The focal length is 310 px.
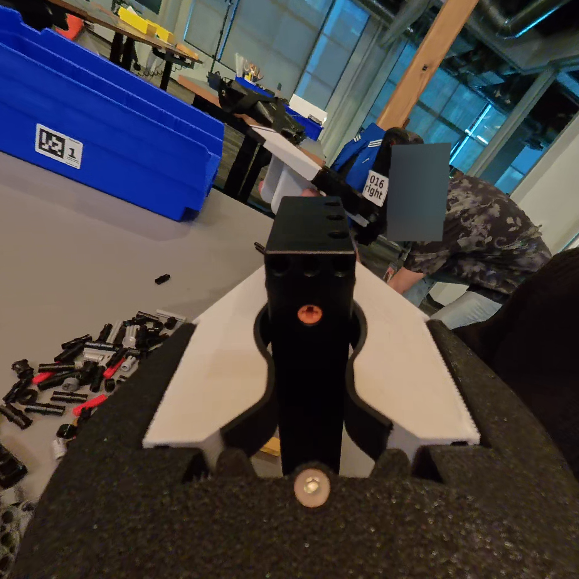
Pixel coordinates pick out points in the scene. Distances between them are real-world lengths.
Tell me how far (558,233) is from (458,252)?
86.20 inches

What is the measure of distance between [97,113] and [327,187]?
24.3cm

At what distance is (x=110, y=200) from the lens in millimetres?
373

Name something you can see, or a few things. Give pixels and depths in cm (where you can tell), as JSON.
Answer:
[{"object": "blue bin", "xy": [112, 128], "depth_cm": 33.4}, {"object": "person", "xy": [485, 240]}, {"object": "grey table", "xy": [64, 260], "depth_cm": 26.7}, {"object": "tall black block", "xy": [310, 364], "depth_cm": 9.7}]

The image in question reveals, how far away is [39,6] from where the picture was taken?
1991mm

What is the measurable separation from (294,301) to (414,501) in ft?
0.172

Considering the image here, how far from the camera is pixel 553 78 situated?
9.498 ft

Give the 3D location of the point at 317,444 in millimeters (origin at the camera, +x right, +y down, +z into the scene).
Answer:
(11, 57, 114)

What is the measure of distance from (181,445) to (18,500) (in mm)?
129

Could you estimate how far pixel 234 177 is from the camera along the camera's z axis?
5.471 ft

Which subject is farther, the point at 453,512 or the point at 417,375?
the point at 417,375

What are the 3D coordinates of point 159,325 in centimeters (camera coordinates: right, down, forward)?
(-9.9, 2.9, 25.1)

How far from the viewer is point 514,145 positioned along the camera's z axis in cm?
390.7

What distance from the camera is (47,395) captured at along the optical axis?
181 millimetres

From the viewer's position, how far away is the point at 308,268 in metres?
0.083

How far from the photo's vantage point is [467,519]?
4.6 cm

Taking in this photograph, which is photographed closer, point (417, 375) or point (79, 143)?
point (417, 375)

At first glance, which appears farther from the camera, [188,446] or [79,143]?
[79,143]
